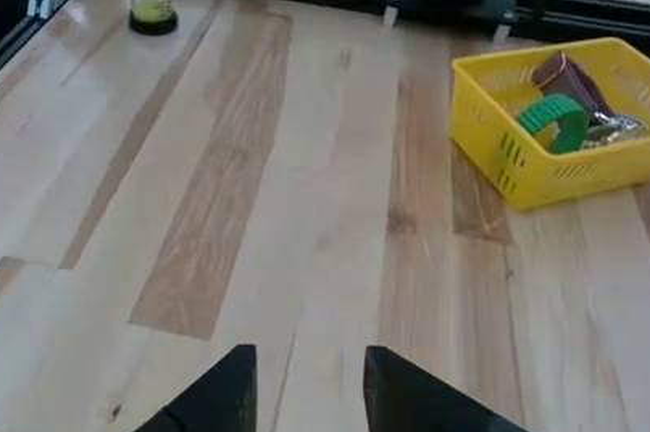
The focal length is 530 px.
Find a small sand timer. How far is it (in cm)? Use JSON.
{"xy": [152, 15], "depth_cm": 46.5}
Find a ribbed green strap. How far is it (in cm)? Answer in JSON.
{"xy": [557, 108], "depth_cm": 32.3}
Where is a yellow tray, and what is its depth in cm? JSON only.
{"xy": [539, 178], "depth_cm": 32.2}
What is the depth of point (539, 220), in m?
0.353
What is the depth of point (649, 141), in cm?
32.2
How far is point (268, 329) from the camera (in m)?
0.288
